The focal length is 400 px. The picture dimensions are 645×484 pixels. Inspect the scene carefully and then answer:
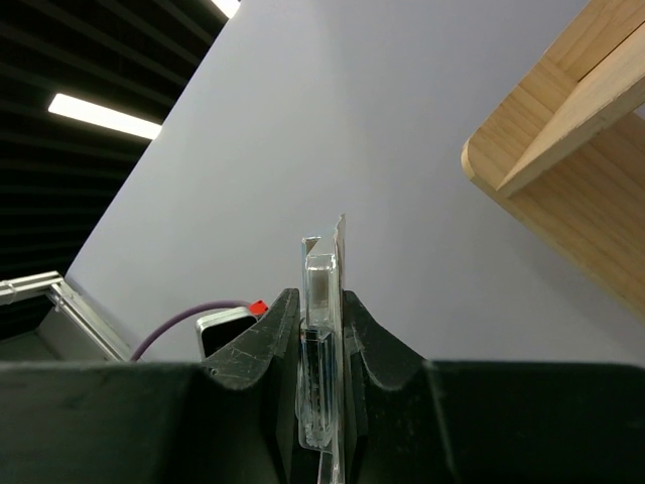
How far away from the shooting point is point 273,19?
65.0 cm

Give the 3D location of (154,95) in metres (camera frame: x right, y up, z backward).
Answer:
(-0.976, 0.855, -2.319)

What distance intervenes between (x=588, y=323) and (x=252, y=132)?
60.7cm

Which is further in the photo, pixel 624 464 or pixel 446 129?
pixel 446 129

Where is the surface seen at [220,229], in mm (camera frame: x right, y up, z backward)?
(-180, 20, -713)

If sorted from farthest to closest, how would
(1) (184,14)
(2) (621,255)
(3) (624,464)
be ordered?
(1) (184,14) > (2) (621,255) > (3) (624,464)

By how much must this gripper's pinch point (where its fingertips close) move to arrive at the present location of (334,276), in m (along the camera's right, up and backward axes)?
(0.007, 0.007, 0.018)

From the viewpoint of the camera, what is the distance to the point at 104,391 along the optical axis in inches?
1.26

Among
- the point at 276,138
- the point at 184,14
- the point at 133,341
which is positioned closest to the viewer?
the point at 276,138

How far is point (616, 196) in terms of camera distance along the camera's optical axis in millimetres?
403

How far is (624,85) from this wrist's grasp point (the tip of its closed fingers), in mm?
255

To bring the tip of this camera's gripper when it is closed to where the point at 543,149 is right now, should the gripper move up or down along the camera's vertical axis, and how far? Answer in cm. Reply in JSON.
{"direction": "up", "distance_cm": 9.4}

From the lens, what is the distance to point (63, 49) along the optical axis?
1.745 metres

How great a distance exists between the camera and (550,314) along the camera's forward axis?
59.4cm

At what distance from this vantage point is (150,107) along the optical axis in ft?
7.937

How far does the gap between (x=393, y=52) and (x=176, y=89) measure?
2.223 metres

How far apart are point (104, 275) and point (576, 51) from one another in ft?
2.760

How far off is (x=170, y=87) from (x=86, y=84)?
54.6cm

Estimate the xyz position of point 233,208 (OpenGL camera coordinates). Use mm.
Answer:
(-154, 57, -702)

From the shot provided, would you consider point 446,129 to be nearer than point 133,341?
Yes

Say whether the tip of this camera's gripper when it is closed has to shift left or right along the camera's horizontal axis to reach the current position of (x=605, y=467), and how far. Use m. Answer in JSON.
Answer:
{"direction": "right", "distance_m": 0.023}

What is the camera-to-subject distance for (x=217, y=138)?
697mm

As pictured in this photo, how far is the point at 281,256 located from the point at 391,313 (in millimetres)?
208

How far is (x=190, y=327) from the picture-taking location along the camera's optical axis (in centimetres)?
74.8

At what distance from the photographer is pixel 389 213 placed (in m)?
0.635

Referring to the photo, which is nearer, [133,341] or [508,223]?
[508,223]

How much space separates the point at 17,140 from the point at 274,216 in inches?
73.87
